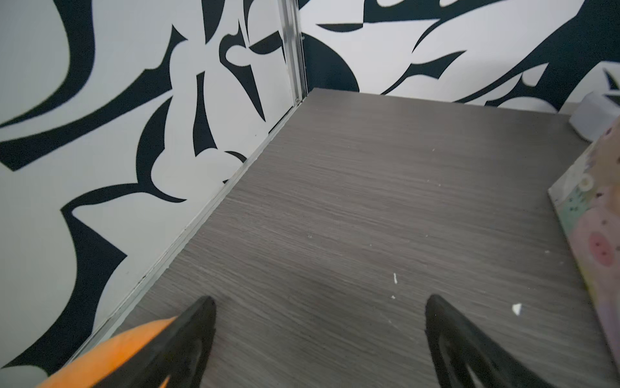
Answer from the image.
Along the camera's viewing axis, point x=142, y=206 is 0.281 metres out.
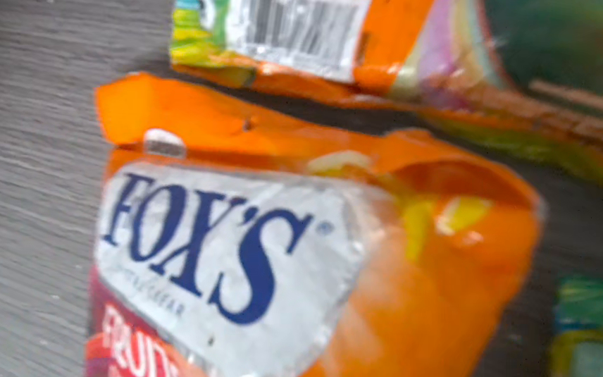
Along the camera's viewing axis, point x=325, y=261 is 0.074 metres out.
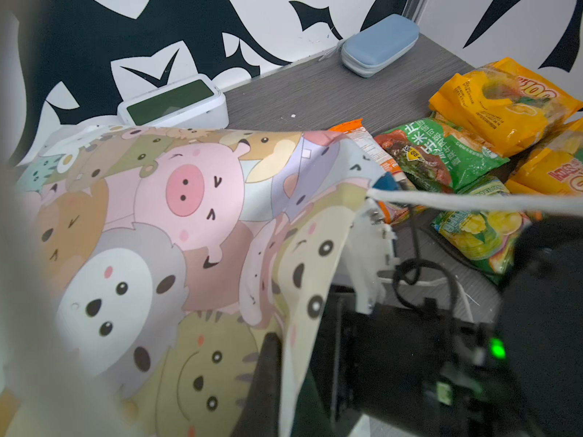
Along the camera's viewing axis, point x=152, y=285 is 0.137 metres out.
